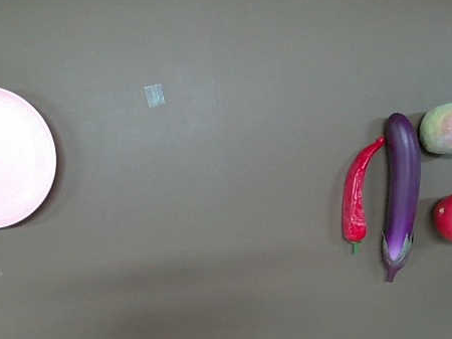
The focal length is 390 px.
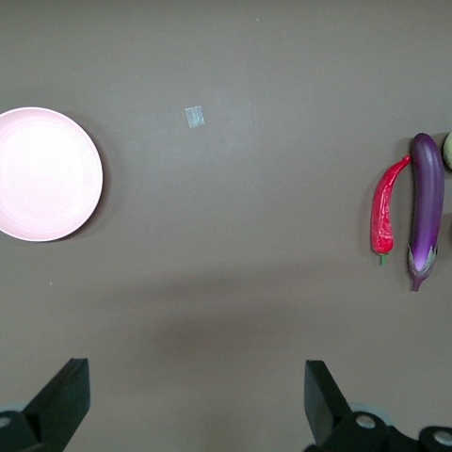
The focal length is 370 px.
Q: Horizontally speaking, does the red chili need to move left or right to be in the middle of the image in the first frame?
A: left
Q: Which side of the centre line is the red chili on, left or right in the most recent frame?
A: right
